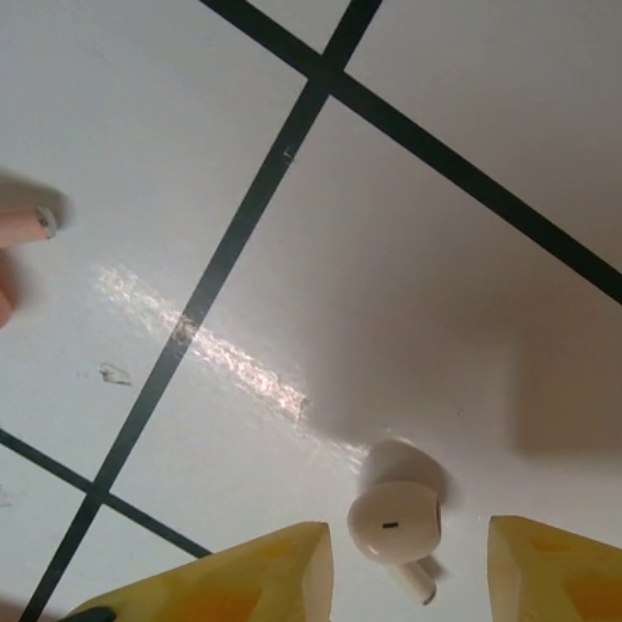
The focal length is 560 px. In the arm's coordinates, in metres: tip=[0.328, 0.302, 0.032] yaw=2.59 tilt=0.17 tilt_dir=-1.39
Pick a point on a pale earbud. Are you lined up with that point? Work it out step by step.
Pale earbud: pixel (393, 520)
Going straight down, the gripper lands at: (410, 529)
Offset right in the image ~ -0.002 m
Offset up in the image ~ 0.002 m
Image right, in the arm's axes = (cos(yaw), sin(yaw)) = (cos(2.59), sin(2.59)) = (-0.852, 0.524)
Image up, in the arm's axes = (-sin(yaw), cos(yaw)) = (-0.524, -0.852)
Move = offset right * image right + offset up * image up = -0.002 * (-0.852, 0.524) + 0.002 * (-0.524, -0.852) = (0.001, -0.003) m
Target = tip + move = (0.328, 0.302) + (0.001, -0.003) = (0.329, 0.299) m
Distance to move = sqrt(0.001**2 + (-0.003)**2) = 0.003 m
Lined up (within 0.02 m)? 0.003 < 0.02, so yes
